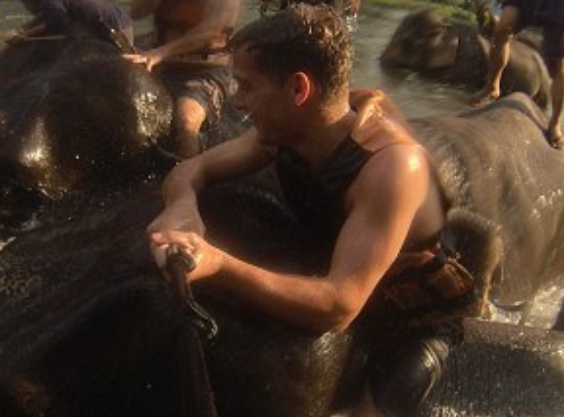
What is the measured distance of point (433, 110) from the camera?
10315mm

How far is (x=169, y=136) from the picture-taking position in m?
5.23

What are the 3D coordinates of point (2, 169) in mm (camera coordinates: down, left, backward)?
(-210, 1481, -4530)

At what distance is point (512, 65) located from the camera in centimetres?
1043

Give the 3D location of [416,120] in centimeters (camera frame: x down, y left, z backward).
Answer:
(-48, -72, -492)

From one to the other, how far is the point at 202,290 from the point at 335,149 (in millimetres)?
561

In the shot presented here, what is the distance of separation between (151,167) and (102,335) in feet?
8.63

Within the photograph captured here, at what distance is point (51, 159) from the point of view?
4707 mm

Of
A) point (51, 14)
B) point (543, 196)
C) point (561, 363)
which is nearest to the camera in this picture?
point (561, 363)

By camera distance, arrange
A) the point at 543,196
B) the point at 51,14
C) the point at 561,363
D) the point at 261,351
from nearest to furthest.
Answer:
the point at 261,351 → the point at 561,363 → the point at 543,196 → the point at 51,14

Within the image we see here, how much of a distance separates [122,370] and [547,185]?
3176 millimetres

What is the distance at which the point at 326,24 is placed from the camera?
97.2 inches

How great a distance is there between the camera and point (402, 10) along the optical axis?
23.1 metres

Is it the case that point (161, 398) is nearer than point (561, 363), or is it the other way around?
point (161, 398)

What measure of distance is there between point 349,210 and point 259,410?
0.63 m

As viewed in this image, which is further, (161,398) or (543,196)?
(543,196)

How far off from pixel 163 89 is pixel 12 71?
1881 millimetres

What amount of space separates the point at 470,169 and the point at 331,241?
1.96 m

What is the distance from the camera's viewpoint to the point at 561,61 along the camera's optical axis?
7.21m

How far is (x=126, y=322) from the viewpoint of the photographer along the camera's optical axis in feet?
8.25

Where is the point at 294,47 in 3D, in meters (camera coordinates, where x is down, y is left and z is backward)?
(-0.44, -0.03, -2.43)

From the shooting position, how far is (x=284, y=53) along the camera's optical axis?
244 cm
